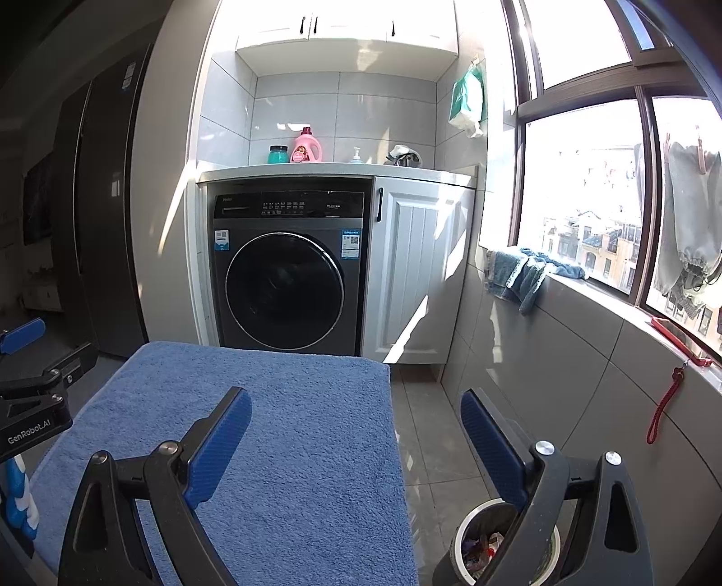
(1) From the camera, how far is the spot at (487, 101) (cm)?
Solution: around 73.3 centimeters
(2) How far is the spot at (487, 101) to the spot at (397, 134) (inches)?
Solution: around 28.8 inches
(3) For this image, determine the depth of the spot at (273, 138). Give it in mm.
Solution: around 1362 millimeters
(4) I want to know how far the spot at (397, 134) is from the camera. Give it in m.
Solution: around 1.373 meters
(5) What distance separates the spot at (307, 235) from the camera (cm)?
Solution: around 96.7 centimeters
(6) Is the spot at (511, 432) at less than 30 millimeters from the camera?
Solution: no
